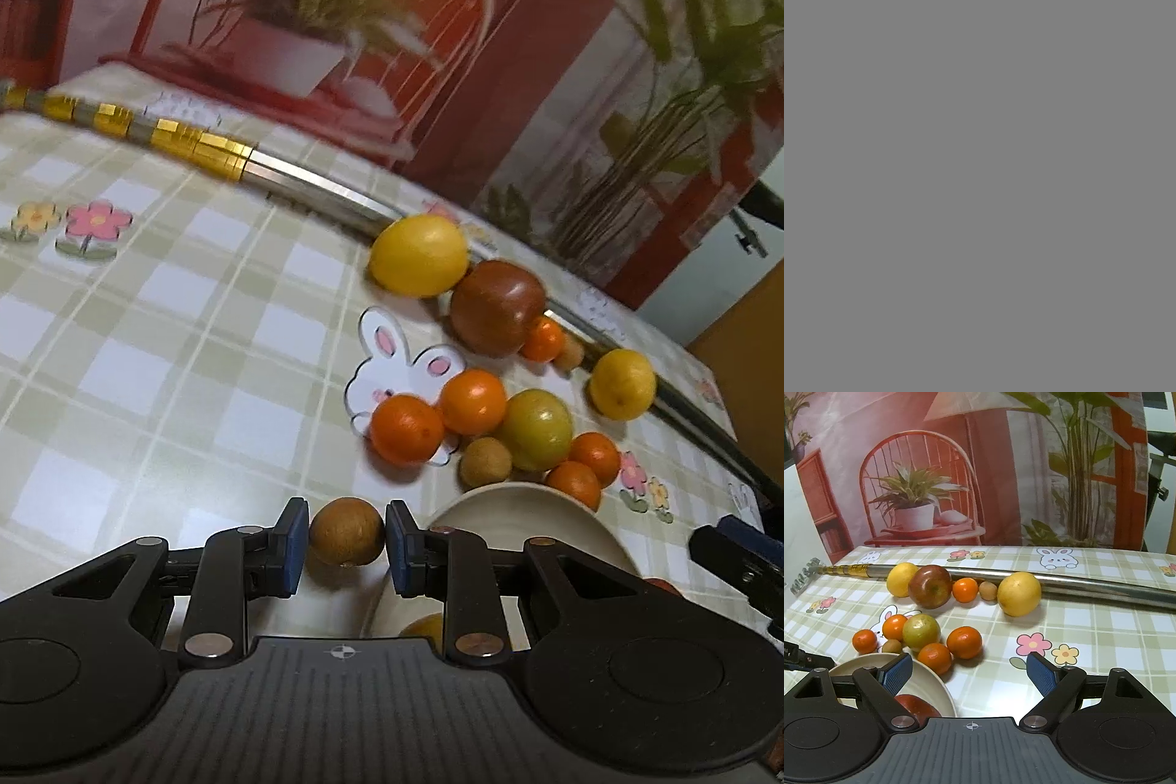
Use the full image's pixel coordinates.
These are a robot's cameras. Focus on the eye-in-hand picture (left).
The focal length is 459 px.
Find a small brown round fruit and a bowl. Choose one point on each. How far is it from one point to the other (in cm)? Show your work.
Small brown round fruit: pixel (347, 532), depth ≈ 13.6 cm
Bowl: pixel (513, 506), depth ≈ 20.8 cm
Offset in the image plane ≈ 8.3 cm
Depth offset = 20.8 - 13.6 = 7.2 cm
Total distance = √(offset in the image plane² + depth offset²) = √(8.3² + 7.2²) = 11.0 cm
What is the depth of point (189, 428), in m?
0.185
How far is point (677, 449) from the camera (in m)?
0.355
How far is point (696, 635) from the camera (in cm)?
5.0
